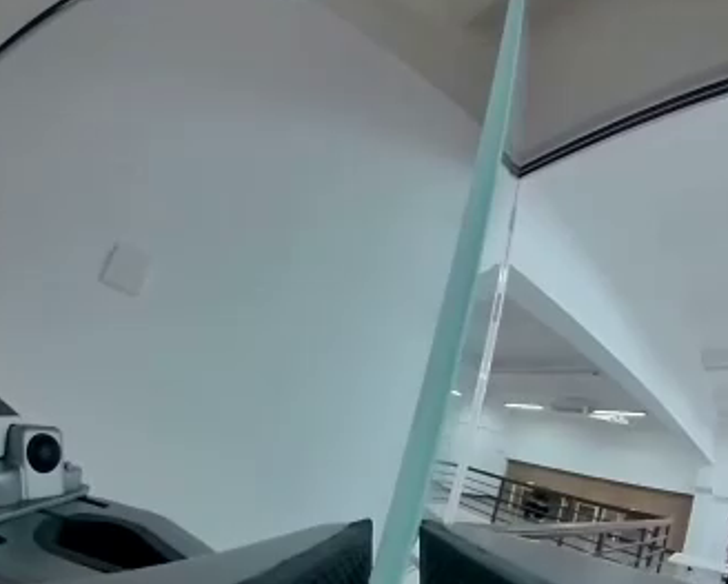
Input: Is pixel (389,240) further away from the camera than pixel (187,509)?
Output: Yes
Input: Pixel (196,125) closer than 200 centimetres to the lens?
Output: Yes
Input: Depth reading at pixel (176,205)? Tell me briefly.
Output: Estimated at 68.5 centimetres.
Input: Looking at this photo, what's the depth of pixel (194,172)? Tell me briefly.
Output: Depth: 70.5 centimetres.
Input: Give me the direct distance from pixel (196,125) to pixel (194,172). Tell me briefly.
Output: Straight line: 11.3 centimetres.
Input: At what distance from the camera does pixel (325,129) appear? Tell me briefly.
Output: Around 85.1 centimetres.
Input: Tell me how far into the scene pixel (329,398) sits, measured from the camera. Tell me briefly.
Output: Maybe 78.9 centimetres.
